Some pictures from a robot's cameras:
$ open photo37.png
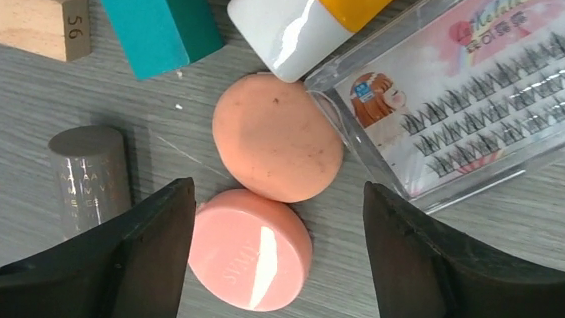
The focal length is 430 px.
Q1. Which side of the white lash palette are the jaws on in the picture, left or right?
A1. left

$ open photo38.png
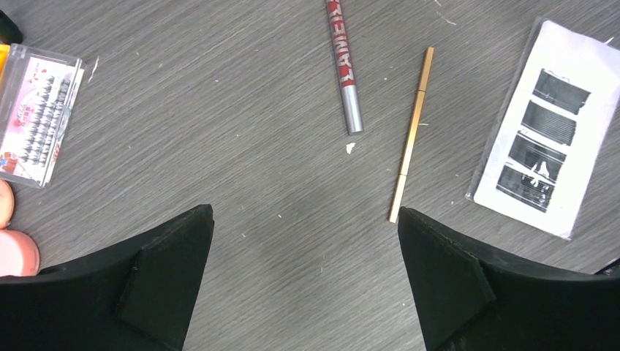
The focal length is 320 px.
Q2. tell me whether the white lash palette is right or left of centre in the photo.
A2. left

